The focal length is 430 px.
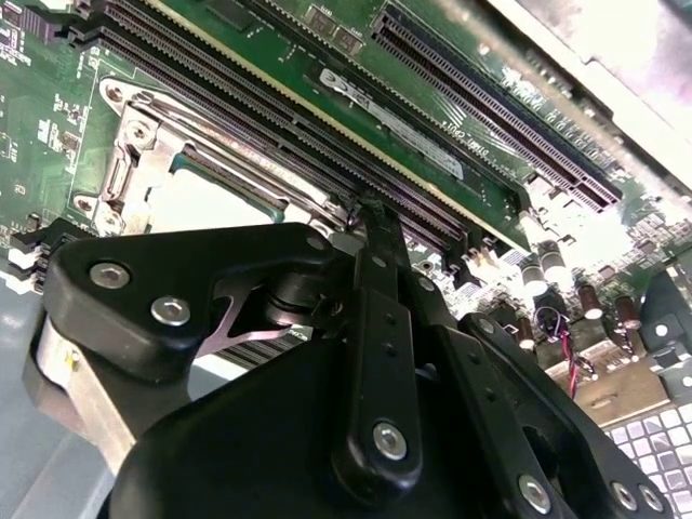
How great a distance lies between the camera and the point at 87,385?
2.82 inches

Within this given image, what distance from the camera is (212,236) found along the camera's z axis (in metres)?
0.100

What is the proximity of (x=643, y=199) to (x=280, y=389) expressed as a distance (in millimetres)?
134

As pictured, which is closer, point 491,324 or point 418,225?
point 491,324

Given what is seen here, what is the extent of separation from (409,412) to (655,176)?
4.65 inches

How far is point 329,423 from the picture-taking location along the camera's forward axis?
0.233 feet

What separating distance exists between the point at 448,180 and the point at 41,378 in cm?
10.3

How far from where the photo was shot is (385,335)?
0.087m

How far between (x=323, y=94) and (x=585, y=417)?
0.098 metres

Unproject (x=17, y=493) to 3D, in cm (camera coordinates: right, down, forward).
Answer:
(-12.4, 9.0, 16.1)

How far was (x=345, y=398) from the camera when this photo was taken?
0.234 ft

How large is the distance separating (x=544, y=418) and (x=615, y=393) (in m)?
0.094

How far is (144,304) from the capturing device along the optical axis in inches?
2.87

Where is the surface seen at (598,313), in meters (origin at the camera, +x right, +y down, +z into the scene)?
(0.095, 0.021, 0.158)

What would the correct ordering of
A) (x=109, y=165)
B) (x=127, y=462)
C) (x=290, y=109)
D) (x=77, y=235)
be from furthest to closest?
(x=77, y=235)
(x=109, y=165)
(x=290, y=109)
(x=127, y=462)

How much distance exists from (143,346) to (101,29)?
0.333 feet

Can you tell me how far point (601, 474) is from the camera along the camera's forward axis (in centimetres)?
8.1

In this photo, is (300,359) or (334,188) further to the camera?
(334,188)

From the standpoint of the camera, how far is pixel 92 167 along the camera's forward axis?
16.1cm

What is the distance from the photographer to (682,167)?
0.189ft

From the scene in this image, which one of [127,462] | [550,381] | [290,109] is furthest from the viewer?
[290,109]

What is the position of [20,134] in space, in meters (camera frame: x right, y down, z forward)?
(-0.119, -0.045, 0.156)

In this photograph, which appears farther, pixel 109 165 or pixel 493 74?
pixel 109 165
